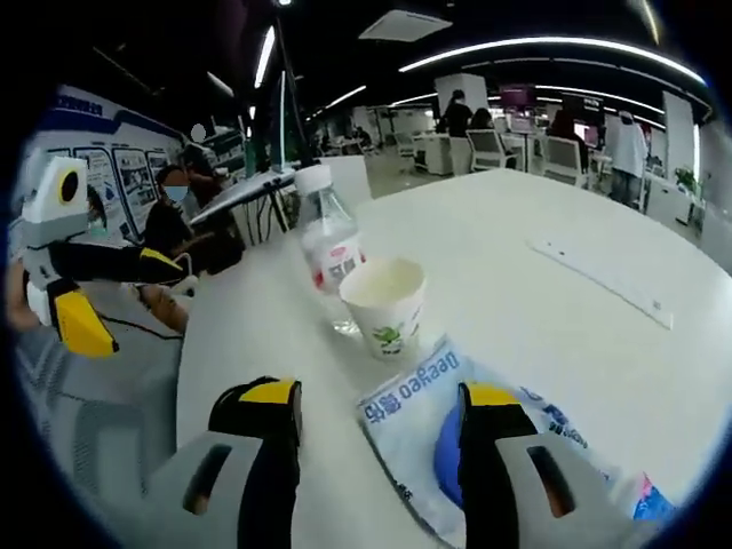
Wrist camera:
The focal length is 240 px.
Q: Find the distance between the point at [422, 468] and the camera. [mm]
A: The depth is 128 mm.
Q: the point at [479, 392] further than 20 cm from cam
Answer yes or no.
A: no
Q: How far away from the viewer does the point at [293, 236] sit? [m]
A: Somewhere near 0.558 m.
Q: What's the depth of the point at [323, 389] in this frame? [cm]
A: I'd say 20.9 cm.
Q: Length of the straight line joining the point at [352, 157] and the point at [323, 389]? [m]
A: 2.003 m
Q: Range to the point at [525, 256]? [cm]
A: It's 32.6 cm away.
